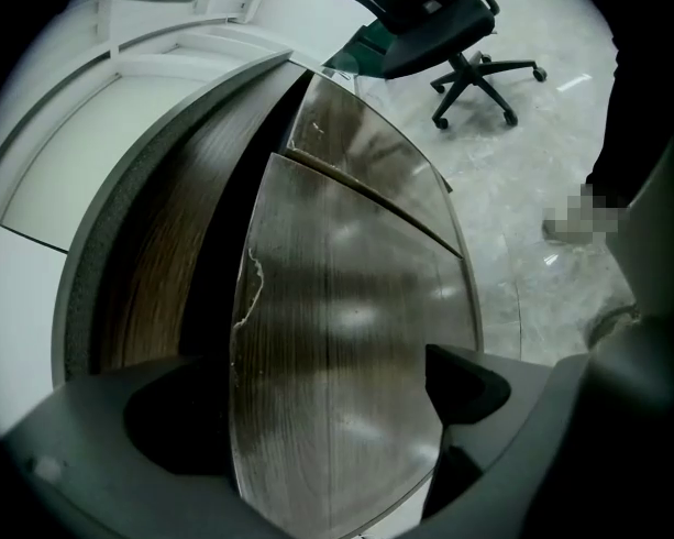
Operator: What depth would a depth sensor at the camera report for the dark wood cabinet door located at <343, 320>?
1: 6.5 cm 2: 11.4 cm 3: 2.1 cm 4: 3.7 cm
Robot: 2
Operator: Any idea how far the dark wood cabinet door located at <343, 320> is from the surface at <415, 316>?
1: 3.4 cm 2: 6.7 cm 3: 0.9 cm 4: 1.7 cm
Robot: 2
Operator: Please determine whether the surface at <328, 329> is closer to the camera than the surface at <290, 142>.
1: No 2: Yes
Robot: 2
Operator: Let me know the depth of the surface at <353, 329>.
1: 12.2 cm 2: 5.6 cm
Robot: 1
Operator: Which has the larger distance to the camera, the surface at <291, 241> or the surface at <372, 204>?
1: the surface at <372, 204> 2: the surface at <291, 241>
Robot: 1
Operator: Estimate how far from the lens the surface at <415, 316> is.
1: 19.2 cm 2: 27.3 cm 3: 13.5 cm 4: 9.5 cm
Robot: 3
